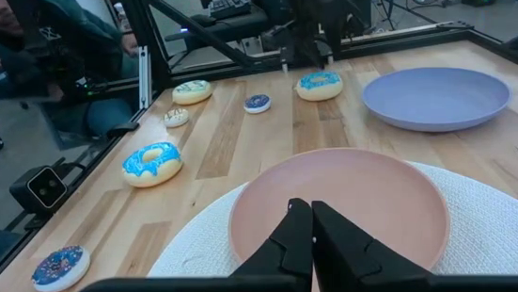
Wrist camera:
Q1. Relative position in the image: is the mini blue sprinkled donut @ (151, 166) right or left of the plate @ (423, 99)?
A1. left

Q2. In the image, should the plate @ (423, 99) move up or down to reach the mini blue sprinkled donut?
A2. down

Q3. Is the mini blue sprinkled donut too wide to fit between the fingers when they open to 5 cm?
A3. yes

